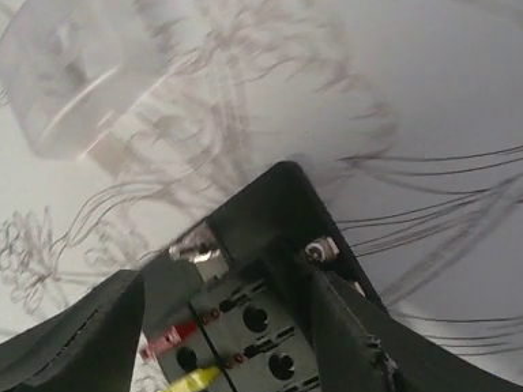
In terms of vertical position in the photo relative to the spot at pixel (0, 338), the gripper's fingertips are further up.
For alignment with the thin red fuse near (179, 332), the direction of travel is left.
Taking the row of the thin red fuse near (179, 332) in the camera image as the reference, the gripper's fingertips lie above it.
